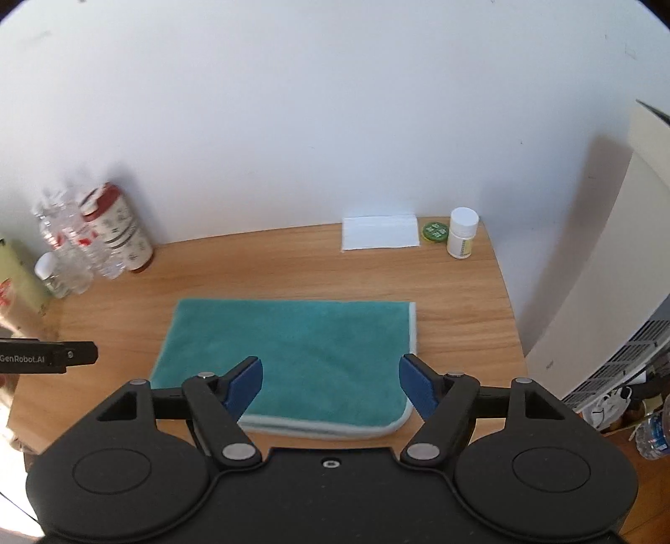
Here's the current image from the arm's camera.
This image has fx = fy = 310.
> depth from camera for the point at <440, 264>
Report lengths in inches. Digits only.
17.3
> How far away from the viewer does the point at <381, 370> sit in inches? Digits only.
14.1
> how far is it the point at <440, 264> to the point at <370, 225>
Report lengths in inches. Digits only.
5.2
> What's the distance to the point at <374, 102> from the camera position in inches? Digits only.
13.9
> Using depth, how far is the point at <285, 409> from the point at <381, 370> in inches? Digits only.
4.7
